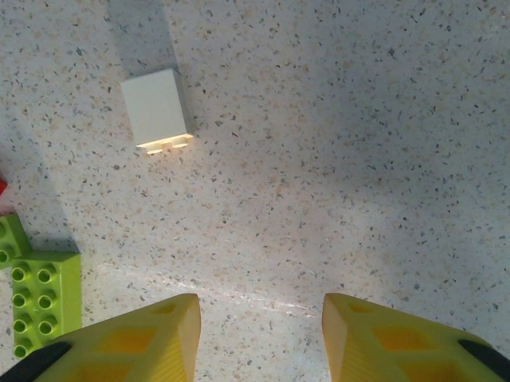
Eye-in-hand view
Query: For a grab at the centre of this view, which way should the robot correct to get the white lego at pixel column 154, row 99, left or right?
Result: Left.
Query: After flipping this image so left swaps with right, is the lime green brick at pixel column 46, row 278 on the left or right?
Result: Right.
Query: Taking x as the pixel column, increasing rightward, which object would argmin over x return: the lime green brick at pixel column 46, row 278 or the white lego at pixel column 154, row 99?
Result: The lime green brick.
